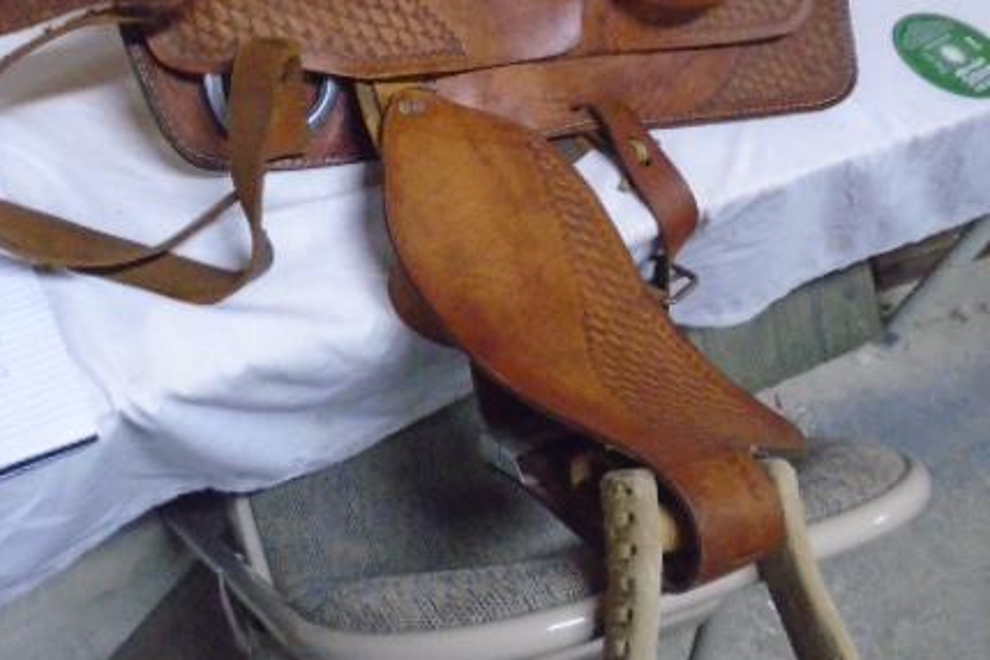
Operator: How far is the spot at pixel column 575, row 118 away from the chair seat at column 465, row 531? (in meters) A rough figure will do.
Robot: 0.24 meters
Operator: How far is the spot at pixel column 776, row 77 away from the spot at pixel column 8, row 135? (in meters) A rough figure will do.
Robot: 0.44 meters
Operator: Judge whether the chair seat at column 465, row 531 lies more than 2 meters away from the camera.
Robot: no
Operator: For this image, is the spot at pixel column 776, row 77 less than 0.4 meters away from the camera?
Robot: no
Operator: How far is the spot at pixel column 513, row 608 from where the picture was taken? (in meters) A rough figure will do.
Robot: 0.56 meters
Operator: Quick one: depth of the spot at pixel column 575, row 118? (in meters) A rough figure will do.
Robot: 0.76 meters
